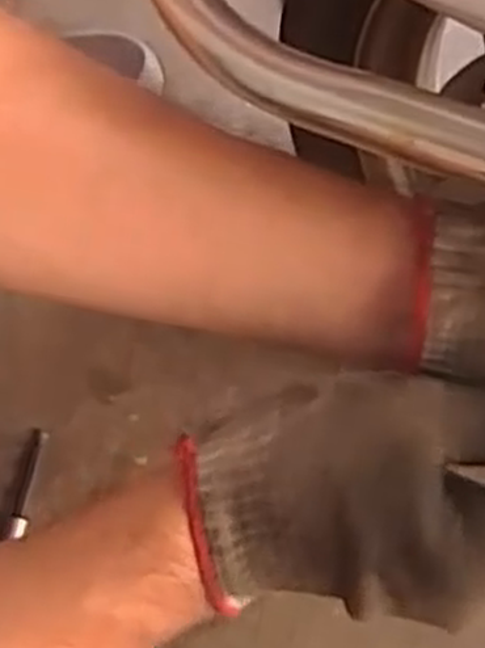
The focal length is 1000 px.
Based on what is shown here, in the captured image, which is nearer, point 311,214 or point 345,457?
point 345,457

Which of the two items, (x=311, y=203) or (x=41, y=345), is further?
(x=41, y=345)

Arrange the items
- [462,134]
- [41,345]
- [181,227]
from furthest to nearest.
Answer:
[41,345]
[181,227]
[462,134]

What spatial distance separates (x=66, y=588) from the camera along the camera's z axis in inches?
11.54

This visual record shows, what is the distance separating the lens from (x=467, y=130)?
0.814 feet

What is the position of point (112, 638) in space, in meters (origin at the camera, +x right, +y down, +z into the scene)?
(-0.039, 0.095, 0.298)

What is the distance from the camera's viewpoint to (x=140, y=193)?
32.4 cm

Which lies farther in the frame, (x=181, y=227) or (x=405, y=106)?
(x=181, y=227)

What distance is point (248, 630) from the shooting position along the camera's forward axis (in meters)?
0.62

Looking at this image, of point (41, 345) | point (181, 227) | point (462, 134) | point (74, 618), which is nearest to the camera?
point (462, 134)

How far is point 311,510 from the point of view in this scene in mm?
293

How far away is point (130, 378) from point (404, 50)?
0.28 metres

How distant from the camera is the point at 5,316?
2.264 ft

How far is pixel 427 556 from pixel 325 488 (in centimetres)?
3.4

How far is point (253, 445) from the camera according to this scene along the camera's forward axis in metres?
0.30

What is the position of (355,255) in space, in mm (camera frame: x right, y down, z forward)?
(37, -22, 332)

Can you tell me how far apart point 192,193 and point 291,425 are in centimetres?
8.3

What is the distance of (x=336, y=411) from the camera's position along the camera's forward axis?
0.986 ft

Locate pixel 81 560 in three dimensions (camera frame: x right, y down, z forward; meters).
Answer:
(-0.048, 0.071, 0.298)

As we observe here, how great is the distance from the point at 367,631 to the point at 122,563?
375 millimetres

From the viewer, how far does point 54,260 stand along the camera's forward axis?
0.33 meters

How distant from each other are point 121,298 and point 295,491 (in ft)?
0.30

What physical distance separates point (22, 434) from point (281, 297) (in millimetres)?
376
